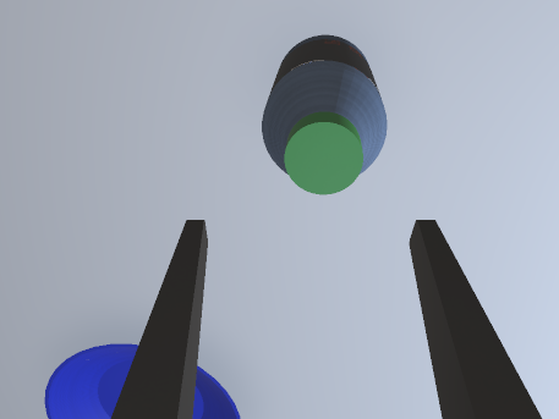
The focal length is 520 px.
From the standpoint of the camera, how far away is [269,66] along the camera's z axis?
0.30m

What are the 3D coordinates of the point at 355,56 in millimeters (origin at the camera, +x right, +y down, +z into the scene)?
(37, -76, 255)

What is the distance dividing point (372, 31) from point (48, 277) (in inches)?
11.35

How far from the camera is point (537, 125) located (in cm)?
30.4

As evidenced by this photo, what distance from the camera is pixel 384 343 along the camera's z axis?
0.39 m

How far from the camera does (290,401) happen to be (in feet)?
1.39

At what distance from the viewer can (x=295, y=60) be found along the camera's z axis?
0.25 meters

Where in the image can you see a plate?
(96, 396)

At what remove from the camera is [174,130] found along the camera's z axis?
12.71 inches

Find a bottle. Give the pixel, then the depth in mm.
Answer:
(324, 115), 198 mm

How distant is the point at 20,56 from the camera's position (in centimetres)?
30.8

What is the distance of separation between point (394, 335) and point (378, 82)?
0.19 meters

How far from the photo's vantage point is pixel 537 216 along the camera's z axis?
0.33 metres

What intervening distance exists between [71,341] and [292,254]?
0.20 m

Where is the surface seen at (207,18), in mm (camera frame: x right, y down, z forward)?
(-41, -109, 290)

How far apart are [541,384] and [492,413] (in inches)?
13.66
